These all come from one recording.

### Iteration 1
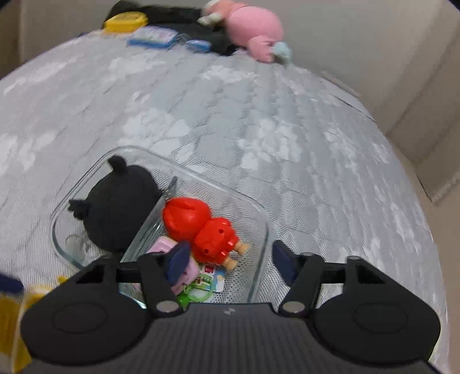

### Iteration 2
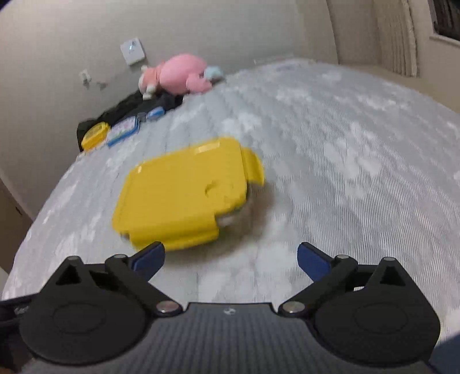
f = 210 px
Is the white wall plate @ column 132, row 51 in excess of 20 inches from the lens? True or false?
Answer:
True.
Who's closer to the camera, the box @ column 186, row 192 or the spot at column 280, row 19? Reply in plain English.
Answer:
That would be the box @ column 186, row 192.
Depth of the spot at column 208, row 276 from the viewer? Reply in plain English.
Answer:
Looks like 9.5 inches.
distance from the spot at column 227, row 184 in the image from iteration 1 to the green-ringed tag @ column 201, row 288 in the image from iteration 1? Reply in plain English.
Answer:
I get 5.9 inches.
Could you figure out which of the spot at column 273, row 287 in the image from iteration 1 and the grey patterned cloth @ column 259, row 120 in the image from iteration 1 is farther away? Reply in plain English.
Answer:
That would be the grey patterned cloth @ column 259, row 120 in the image from iteration 1.
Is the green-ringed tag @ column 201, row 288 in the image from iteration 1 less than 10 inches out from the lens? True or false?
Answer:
True.
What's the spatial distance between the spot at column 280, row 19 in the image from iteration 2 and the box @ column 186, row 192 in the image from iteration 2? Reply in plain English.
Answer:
~55.7 inches
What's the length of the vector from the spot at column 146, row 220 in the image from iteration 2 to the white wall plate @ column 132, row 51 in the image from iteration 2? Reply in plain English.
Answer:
I'd say 52.4 inches.
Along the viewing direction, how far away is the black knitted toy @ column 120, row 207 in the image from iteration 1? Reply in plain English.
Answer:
I'd estimate 6.6 inches.
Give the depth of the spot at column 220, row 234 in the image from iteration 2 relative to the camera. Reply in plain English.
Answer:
Roughly 11.2 inches.
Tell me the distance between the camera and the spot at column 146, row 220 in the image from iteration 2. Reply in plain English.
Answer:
Roughly 10.0 inches from the viewpoint.
